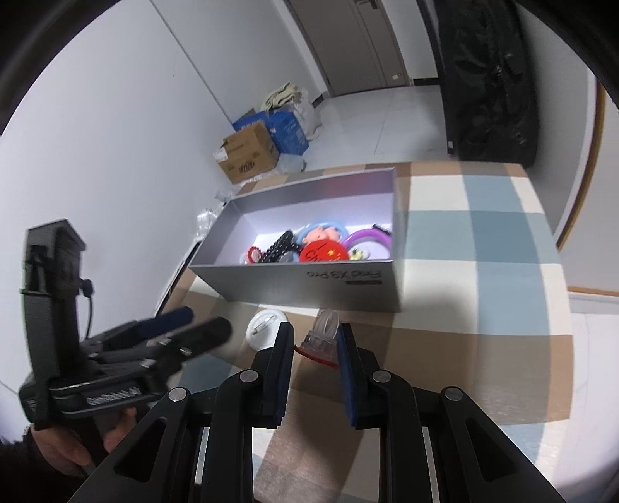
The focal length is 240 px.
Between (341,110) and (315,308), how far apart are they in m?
2.002

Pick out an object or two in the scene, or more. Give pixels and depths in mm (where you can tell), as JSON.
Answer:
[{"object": "grey open box", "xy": [309, 278], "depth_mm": 157}, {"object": "red badge", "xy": [321, 251], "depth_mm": 204}, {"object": "white round pin badge", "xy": [267, 323], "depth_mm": 204}, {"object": "red cord", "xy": [315, 358]}]

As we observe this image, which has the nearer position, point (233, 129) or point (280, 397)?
point (280, 397)

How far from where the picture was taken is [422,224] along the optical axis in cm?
20.5

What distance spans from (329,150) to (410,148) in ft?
1.547

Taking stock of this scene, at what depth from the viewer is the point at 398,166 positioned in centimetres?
27.2

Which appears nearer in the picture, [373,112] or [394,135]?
[394,135]

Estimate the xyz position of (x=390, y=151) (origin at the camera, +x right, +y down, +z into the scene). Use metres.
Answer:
(0.369, -0.581, 1.047)

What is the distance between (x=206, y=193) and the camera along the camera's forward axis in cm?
108.1

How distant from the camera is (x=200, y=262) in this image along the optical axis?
21.1 centimetres

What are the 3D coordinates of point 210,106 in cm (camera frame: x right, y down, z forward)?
(-57.6, -87.9, 97.9)

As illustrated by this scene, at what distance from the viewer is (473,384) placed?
0.376 feet

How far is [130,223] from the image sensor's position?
0.753 metres

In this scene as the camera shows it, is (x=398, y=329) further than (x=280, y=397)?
Yes

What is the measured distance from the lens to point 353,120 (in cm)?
144.0

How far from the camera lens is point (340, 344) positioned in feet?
0.337

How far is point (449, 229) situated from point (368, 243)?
0.254 ft

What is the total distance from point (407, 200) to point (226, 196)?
1.085 metres
